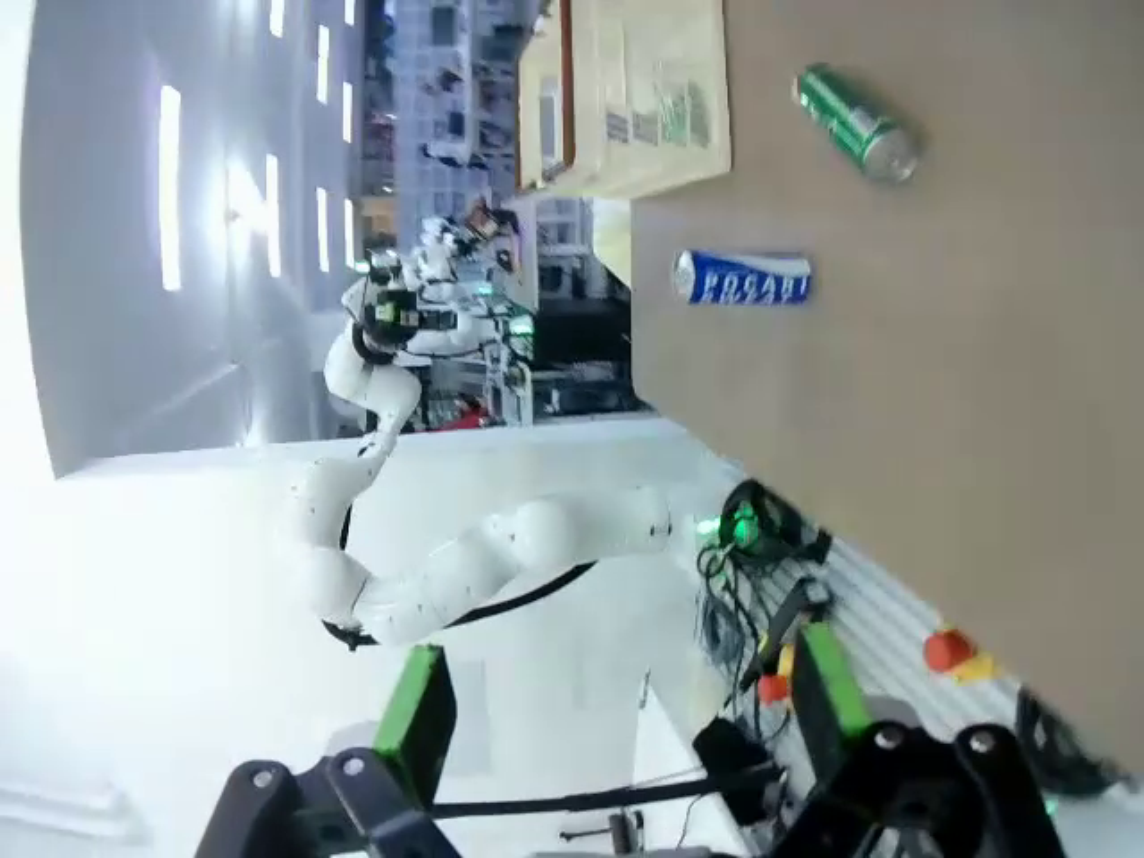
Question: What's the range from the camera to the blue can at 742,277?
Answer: 57.6 cm.

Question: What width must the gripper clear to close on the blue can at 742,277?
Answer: 4.7 cm.

